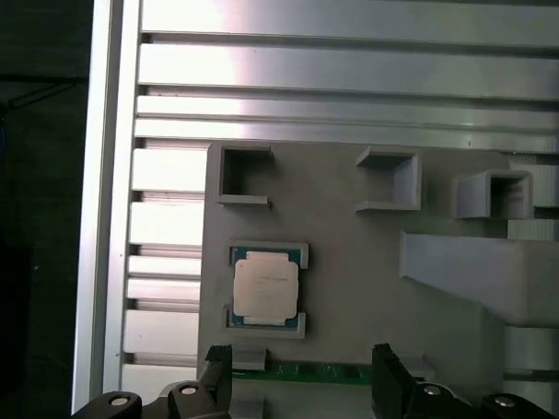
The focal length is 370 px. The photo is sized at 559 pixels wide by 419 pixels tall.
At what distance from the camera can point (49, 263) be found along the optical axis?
111.8cm

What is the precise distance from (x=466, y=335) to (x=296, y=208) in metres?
0.151

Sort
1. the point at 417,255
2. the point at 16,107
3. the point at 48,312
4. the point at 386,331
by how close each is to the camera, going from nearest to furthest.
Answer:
1. the point at 417,255
2. the point at 386,331
3. the point at 16,107
4. the point at 48,312

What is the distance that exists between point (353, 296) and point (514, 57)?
215 millimetres

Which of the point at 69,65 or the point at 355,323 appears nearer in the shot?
the point at 355,323

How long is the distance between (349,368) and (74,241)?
110.6 centimetres

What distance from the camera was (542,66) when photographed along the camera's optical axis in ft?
0.885

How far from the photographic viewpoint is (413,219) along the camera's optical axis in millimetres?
261

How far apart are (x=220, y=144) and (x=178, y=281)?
0.357 ft

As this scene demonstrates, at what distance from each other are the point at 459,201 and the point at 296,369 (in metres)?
0.161

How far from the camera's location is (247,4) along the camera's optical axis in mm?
275

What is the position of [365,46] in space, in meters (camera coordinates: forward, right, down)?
(0.276, 0.065, -0.123)

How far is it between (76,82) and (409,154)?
1.119 metres

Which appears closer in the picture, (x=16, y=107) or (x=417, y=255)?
(x=417, y=255)

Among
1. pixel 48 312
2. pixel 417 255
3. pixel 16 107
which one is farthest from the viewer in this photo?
pixel 48 312

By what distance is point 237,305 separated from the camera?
0.245 metres

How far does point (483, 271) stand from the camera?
0.473 feet

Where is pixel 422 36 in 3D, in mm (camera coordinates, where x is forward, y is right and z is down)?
(272, 107, -129)

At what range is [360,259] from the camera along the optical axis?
10.22 inches

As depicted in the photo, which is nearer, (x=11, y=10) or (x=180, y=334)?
(x=180, y=334)

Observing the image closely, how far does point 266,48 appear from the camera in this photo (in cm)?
27.4

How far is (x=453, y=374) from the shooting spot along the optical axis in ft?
0.841

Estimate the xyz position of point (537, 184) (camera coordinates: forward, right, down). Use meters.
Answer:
(0.267, 0.190, -0.018)
